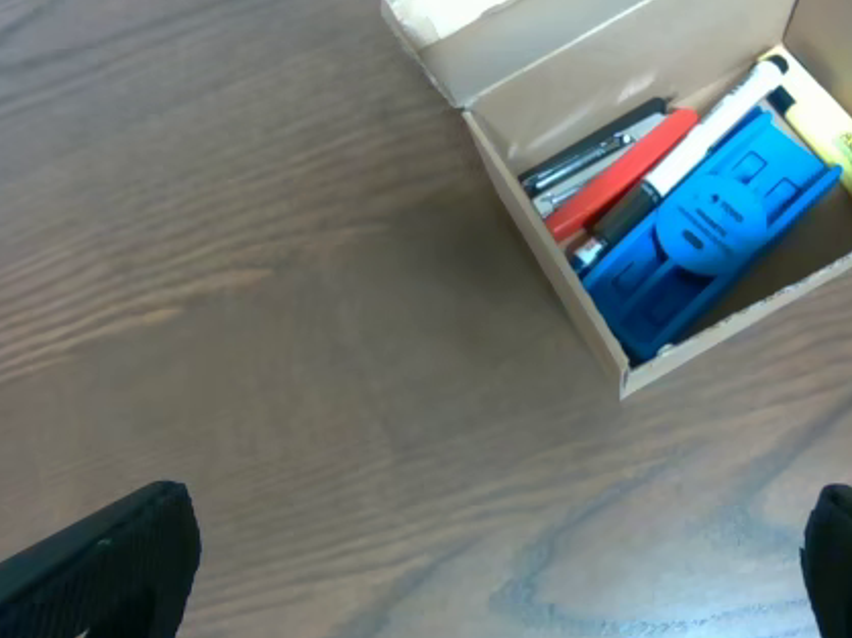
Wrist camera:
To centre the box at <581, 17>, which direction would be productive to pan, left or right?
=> right
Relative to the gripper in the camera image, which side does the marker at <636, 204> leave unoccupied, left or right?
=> left
